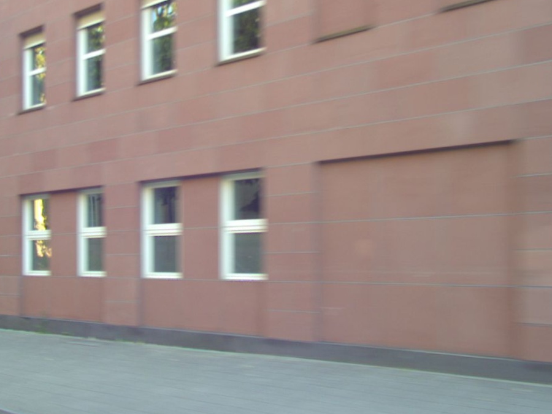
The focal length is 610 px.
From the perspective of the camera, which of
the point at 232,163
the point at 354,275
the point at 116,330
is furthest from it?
the point at 116,330

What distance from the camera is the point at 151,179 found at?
933 centimetres

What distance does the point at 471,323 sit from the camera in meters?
7.24

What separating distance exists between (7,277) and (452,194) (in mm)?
7878

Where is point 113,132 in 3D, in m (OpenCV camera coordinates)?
(-2.65, -1.19, 9.79)

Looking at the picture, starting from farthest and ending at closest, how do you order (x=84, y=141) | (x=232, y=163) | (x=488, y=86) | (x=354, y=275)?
(x=84, y=141) > (x=232, y=163) > (x=354, y=275) > (x=488, y=86)

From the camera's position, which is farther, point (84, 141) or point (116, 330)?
point (84, 141)

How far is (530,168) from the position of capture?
7.01 meters

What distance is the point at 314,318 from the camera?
26.1ft

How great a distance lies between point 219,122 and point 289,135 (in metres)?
1.12

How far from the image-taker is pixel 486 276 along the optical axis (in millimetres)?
7233

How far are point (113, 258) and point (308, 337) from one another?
11.5 feet

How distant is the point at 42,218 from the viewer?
1139cm

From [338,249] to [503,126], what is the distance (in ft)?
7.32

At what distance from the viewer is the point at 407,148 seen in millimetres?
7632

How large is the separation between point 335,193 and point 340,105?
1.05 metres

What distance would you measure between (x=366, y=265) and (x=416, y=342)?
1035 mm

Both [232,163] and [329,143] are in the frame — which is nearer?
[329,143]

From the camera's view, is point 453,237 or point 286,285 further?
point 286,285

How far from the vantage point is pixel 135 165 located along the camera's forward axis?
950 centimetres

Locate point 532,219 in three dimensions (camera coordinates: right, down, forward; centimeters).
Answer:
(255, 14, 698)

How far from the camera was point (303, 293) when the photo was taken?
26.4 ft

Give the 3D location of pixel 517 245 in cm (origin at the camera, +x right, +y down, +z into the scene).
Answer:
(247, 41, 712)
